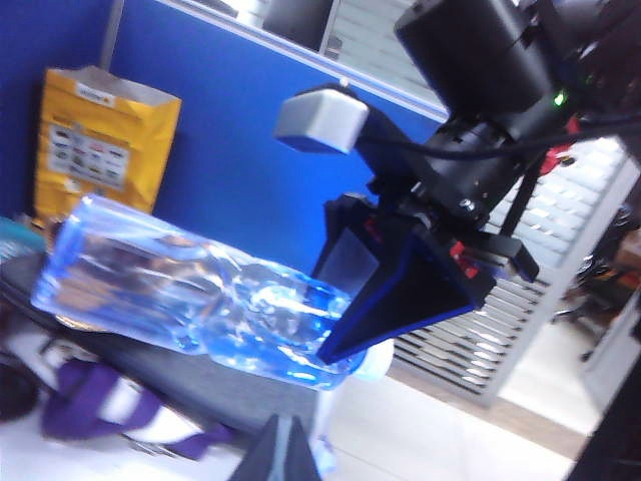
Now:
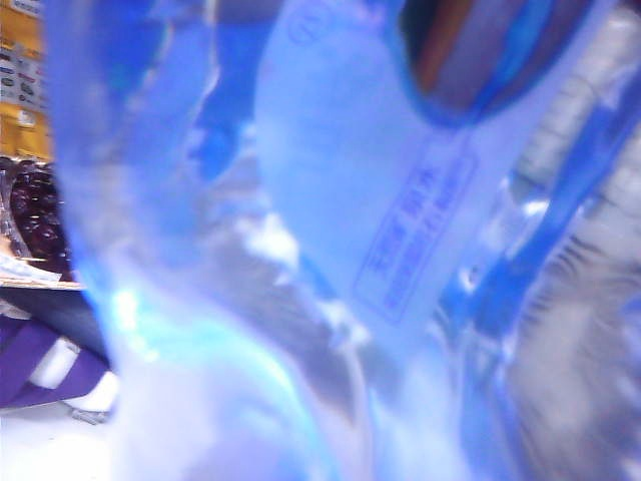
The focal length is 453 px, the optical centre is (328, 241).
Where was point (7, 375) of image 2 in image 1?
[82, 410]
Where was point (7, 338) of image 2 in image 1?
[82, 379]
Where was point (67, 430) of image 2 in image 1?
[130, 461]
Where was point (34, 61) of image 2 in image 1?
[90, 138]
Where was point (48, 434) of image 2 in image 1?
[114, 464]
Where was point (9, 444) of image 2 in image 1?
[82, 473]
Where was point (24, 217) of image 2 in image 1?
hidden
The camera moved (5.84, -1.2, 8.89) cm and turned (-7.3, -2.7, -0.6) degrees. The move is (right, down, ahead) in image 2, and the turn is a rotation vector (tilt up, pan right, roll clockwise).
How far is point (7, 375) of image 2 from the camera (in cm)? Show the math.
Same point in image 1: (82, 410)
Lens distortion: small
Without the rotation = (82, 410) rotated by (7.3, 2.7, 0.6) degrees = (116, 342)
Shift in x = 116 − 7 = 109 px
Pixels from centre = 116 − 328 = -212 px
Depth = (focal length × move right − pixels from centre × move ahead) ÷ shift = (453 × 5.84 − (-212) × 8.89) ÷ 109 = (2645.52 − (-1884.68)) ÷ 109 = 4530.2 ÷ 109 = 41.6 cm
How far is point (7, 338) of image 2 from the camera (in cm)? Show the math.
Same point in image 1: (82, 379)
Lens distortion: small
Without the rotation = (82, 379) rotated by (7.3, 2.7, 0.6) degrees = (115, 313)
Shift in x = 115 − 7 = 108 px
Pixels from centre = 115 − 328 = -213 px
Depth = (focal length × move right − pixels from centre × move ahead) ÷ shift = (453 × 5.84 − (-213) × 8.89) ÷ 108 = (2645.52 − (-1893.57)) ÷ 108 = 4539.09 ÷ 108 = 42.0 cm
